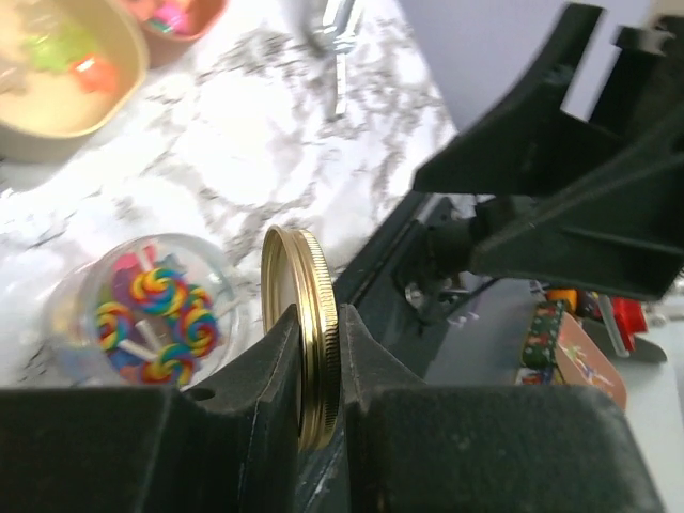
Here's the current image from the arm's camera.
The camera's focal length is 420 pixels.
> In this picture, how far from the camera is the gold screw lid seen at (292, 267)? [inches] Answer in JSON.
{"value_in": 5.2}
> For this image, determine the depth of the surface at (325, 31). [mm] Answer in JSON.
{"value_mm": 410}
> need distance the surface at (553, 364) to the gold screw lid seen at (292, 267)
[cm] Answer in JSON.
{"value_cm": 63.1}
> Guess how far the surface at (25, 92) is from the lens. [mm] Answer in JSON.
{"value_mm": 218}
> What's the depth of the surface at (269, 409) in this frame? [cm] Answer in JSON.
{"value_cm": 6.6}
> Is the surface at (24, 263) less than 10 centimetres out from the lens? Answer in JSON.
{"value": false}
